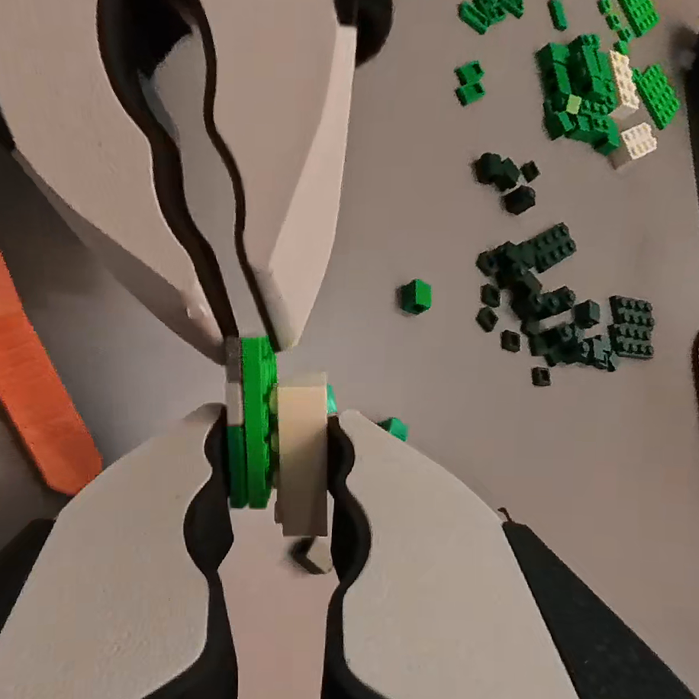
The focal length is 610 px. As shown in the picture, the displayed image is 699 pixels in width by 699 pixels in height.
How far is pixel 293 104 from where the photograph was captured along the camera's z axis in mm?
113

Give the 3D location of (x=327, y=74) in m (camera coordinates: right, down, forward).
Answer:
(-0.005, -0.044, 0.113)

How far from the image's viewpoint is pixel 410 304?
0.803ft

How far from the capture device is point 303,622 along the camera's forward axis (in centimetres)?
17.9

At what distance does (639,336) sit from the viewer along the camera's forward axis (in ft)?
1.120

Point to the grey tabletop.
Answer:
(460, 236)

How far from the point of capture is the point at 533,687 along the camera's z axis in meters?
0.066

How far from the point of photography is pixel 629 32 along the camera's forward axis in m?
0.435

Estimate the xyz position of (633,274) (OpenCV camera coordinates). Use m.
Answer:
(0.150, -0.035, 0.365)

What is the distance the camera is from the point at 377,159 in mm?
264

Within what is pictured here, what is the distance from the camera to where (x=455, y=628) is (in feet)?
0.242
